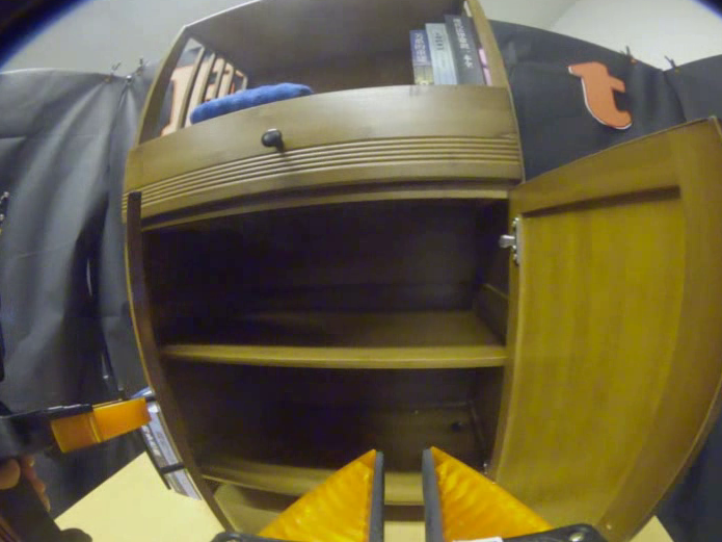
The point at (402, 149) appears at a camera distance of 34.5 cm.
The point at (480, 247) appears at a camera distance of 55.9 cm.
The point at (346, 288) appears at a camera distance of 68.9 cm.
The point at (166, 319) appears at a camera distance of 48.9 cm.
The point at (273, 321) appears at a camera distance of 59.4 cm.
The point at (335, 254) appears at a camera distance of 68.8 cm.
